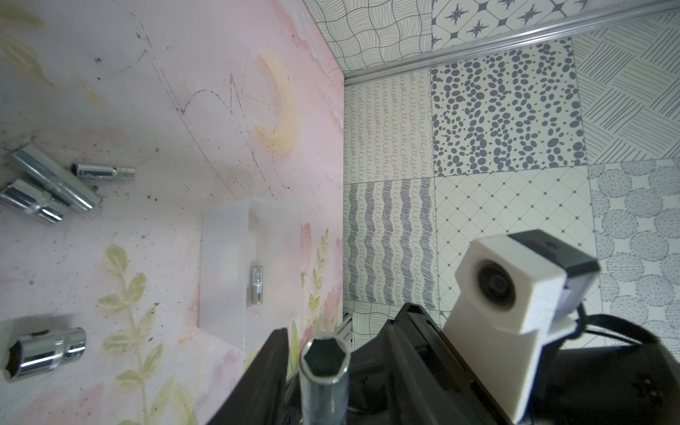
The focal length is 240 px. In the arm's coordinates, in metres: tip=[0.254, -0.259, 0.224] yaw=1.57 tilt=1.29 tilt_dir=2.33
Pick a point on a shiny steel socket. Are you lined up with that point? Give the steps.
Shiny steel socket: pixel (74, 195)
Going straight down, the gripper lands at: (335, 341)
Offset right in the image ≈ -0.019 m
Offset up in the image ≈ 0.075 m
Image right, in the arm's axes = (cos(yaw), sin(yaw)) = (cos(1.57), sin(1.57)) = (0.001, 1.000)
Image up, in the arm's axes = (-sin(yaw), cos(yaw)) = (-1.000, 0.001)
Move = offset right * image right + offset up * image up = -0.019 * (0.001, 1.000) + 0.075 * (-1.000, 0.001) = (-0.075, -0.019) m
New position = tip + move = (0.254, -0.259) + (-0.075, -0.019) = (0.179, -0.278) m
Distance to move = sqrt((-0.075)^2 + (-0.019)^2) = 0.077 m
Lined up (within 0.02 m)? 0.077 >= 0.02, so no
